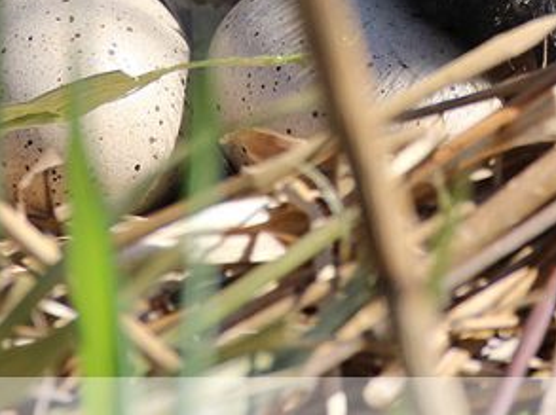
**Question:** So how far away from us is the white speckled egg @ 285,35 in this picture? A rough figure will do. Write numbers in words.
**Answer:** forty-two centimetres

